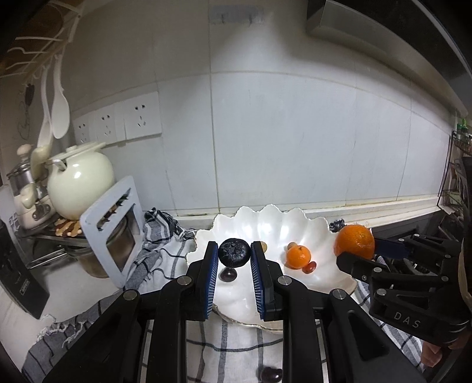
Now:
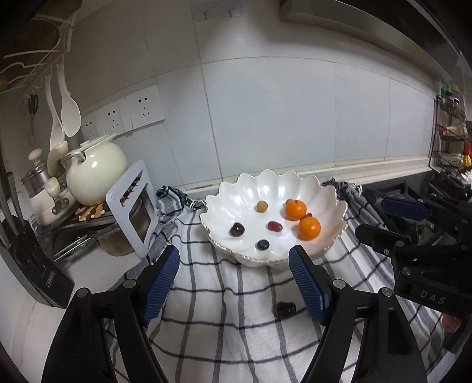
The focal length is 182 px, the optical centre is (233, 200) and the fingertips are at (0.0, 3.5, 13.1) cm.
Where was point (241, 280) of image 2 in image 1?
[226, 334]
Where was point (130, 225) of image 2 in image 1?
[107, 252]
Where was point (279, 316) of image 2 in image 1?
[263, 380]
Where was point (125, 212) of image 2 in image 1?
[101, 238]
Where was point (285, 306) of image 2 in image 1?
[272, 372]
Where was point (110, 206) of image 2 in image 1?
[84, 230]
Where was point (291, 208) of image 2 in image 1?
[293, 254]
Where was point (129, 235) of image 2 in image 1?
[104, 262]
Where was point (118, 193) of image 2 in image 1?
[97, 214]
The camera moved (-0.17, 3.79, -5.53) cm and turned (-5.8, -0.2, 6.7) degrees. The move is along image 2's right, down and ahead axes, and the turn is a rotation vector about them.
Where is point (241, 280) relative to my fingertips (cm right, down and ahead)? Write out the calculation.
Same point in image 1: (226, 334)
Lens distortion: too large to triangulate
Depth ≈ 28.3 cm
Right of the camera ≈ 1.3 cm
Down from the camera ≈ 13.5 cm
From the fingertips = (right, down, depth) - fingertips = (1.3, 13.5, 28.3) - (0.0, 3.5, 13.1) = (1.3, 10.0, 15.2) cm
Between the fingers? no
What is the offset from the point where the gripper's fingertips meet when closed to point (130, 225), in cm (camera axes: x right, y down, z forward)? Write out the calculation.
Same point in image 1: (107, 252)
Lens distortion: too large to triangulate
Depth ≈ 29.9 cm
Right of the camera ≈ -19.3 cm
Down from the camera ≈ 4.7 cm
From the fingertips = (right, down, depth) - fingertips = (-19.3, 4.7, 29.9) - (0.0, 3.5, 13.1) = (-19.3, 1.2, 16.8) cm
Between the fingers? no
